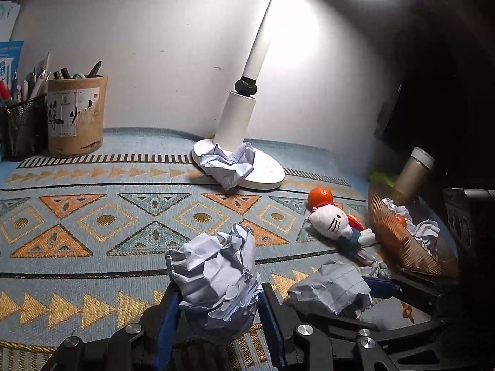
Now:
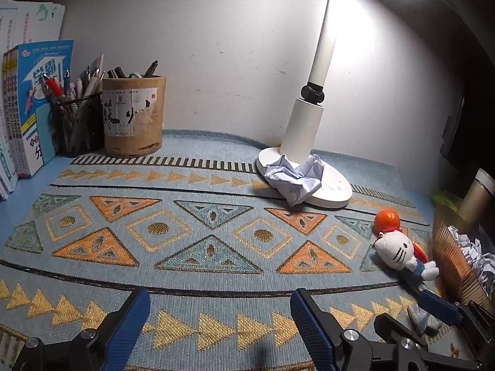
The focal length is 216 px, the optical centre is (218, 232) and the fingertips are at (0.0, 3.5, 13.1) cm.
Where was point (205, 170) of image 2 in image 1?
[144, 163]
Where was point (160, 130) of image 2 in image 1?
[100, 129]
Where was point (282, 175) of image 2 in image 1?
[216, 162]
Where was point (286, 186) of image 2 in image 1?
[221, 172]
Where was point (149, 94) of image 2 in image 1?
[92, 93]
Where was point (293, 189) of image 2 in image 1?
[227, 174]
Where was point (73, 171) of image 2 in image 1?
[20, 174]
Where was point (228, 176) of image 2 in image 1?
[165, 168]
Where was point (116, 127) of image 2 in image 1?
[60, 128]
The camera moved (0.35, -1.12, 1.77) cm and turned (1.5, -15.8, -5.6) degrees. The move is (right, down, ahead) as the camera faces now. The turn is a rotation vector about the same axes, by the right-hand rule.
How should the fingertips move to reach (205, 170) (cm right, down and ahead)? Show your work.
In image 1: (144, 163)
Lens distortion: small
Without the rotation = (144, 163) rotated by (-1.5, 15.8, 5.6) degrees = (213, 169)
Parallax in x = 213 - 205 = 8 px, too small to triangulate
Depth by eye ≈ 28.3 cm
Right of the camera ≈ -1.8 cm
Down from the camera ≈ -8.4 cm
Offset = (right, down, depth) - fingertips = (-1.8, -8.4, 28.3) - (0.0, 3.5, 13.1) = (-1.8, -11.9, 15.2) cm
Between the fingers? no
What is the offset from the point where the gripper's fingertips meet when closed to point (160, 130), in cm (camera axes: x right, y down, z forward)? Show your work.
In image 1: (100, 129)
Lens distortion: too large to triangulate
Depth by eye ≈ 29.6 cm
Right of the camera ≈ -8.9 cm
Down from the camera ≈ -15.6 cm
Offset = (right, down, depth) - fingertips = (-8.9, -15.6, 29.6) - (0.0, 3.5, 13.1) = (-8.9, -19.1, 16.5) cm
Between the fingers? no
